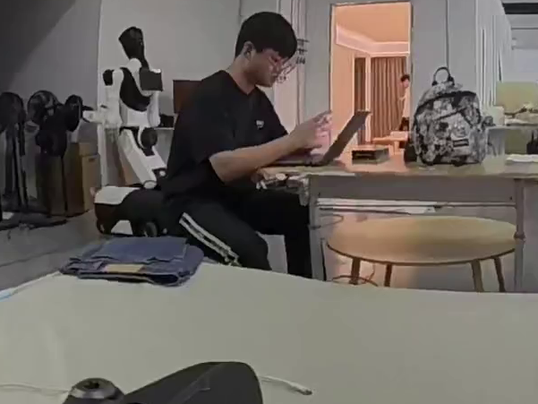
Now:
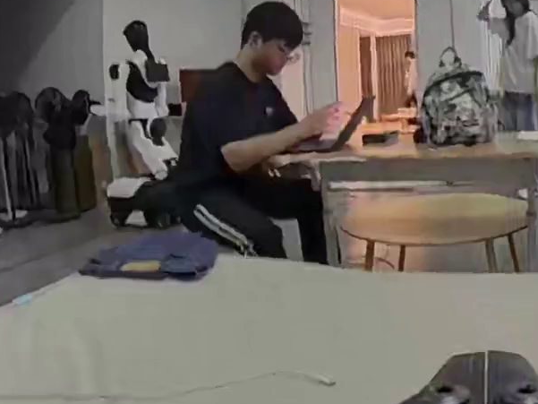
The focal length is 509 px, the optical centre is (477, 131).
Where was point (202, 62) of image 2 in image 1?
[196, 73]
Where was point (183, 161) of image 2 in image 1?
[171, 170]
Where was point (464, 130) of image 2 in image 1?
[454, 149]
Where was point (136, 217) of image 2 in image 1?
[122, 226]
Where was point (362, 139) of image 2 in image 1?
[352, 155]
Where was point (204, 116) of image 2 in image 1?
[195, 124]
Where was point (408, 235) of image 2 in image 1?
[395, 254]
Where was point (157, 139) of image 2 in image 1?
[148, 148]
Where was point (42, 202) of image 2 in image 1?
[29, 205]
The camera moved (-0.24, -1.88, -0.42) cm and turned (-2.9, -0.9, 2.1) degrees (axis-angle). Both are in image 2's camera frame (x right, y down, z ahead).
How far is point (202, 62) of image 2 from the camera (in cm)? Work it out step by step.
Match in image 1: (196, 73)
Lens distortion: too large to triangulate
Estimated depth ≈ 549.9 cm
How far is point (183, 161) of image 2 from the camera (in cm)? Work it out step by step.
Match in image 1: (171, 170)
Lens distortion: too large to triangulate
Estimated depth ≈ 162.7 cm
